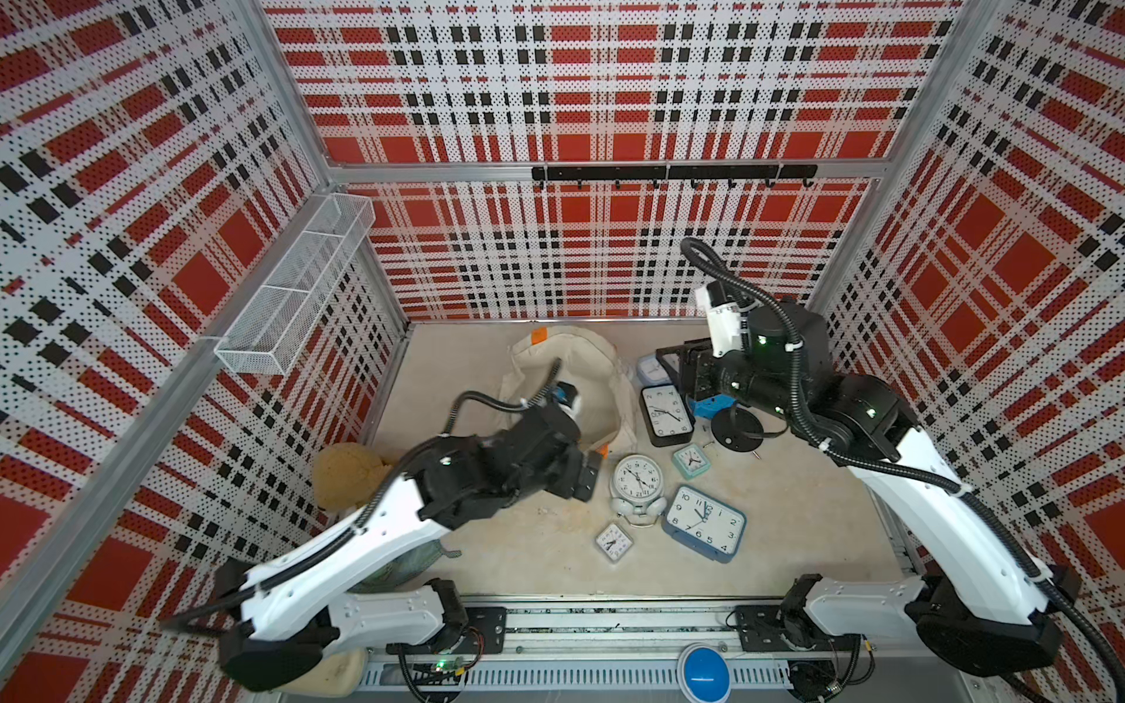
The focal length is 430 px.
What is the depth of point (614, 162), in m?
0.913
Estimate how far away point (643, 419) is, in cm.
103.3
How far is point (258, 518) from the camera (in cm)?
72.9
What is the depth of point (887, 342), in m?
0.953
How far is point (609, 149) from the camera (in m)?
0.893
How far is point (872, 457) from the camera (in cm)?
39.1
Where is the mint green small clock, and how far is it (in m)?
(691, 461), 0.932 m
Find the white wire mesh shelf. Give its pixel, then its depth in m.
(268, 336), 0.694 m
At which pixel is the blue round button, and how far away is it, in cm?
(702, 668), 68.6 cm
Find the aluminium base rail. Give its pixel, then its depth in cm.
(556, 645), 73.6 cm
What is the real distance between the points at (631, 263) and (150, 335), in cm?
93.0
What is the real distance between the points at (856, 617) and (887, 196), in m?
0.844
